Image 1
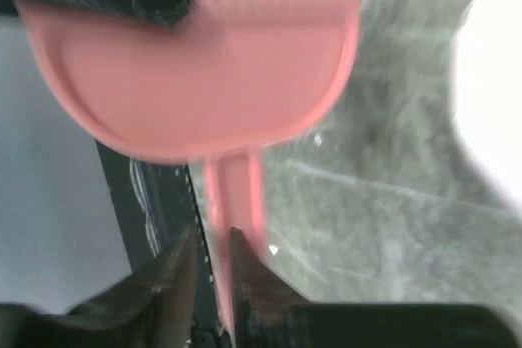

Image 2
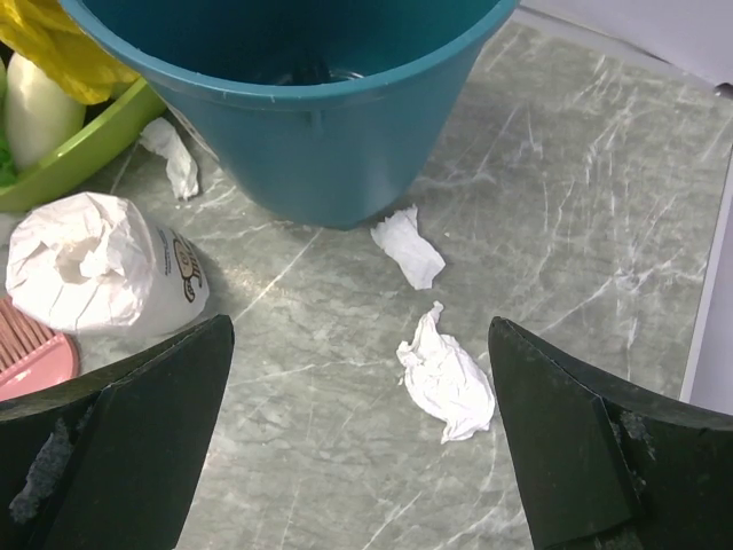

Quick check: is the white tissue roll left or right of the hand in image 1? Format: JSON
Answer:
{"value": "right"}
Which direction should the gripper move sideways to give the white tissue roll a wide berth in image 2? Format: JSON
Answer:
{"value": "right"}
